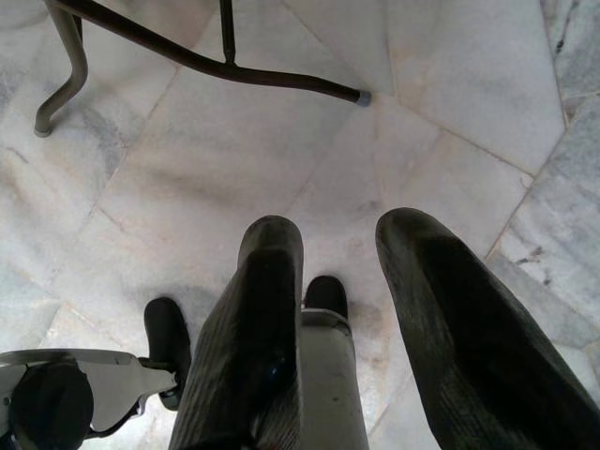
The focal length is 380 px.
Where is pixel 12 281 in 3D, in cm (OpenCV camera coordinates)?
(-55.3, 11.3, 72.3)

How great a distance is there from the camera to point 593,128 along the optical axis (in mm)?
631

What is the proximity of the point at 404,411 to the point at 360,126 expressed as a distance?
48.5 cm

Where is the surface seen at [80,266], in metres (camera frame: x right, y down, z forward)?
(-0.410, 0.082, 0.702)

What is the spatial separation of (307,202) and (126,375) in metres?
0.372

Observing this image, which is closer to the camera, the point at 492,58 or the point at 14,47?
the point at 492,58

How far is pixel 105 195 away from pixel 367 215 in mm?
484

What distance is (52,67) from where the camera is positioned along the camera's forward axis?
0.735m

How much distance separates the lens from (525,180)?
0.628 metres

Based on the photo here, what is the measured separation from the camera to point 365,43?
66.1 cm

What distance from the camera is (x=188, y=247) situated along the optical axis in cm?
67.4

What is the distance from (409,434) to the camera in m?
0.618

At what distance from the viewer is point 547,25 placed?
633mm

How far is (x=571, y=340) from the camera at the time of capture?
0.607 meters

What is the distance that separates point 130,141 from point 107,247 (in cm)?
20.3

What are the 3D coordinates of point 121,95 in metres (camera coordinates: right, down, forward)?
(-0.337, -0.241, 0.709)

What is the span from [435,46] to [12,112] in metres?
0.816

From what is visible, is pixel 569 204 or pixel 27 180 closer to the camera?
pixel 569 204

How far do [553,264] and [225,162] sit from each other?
1.908 ft

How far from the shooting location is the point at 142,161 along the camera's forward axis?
27.40 inches
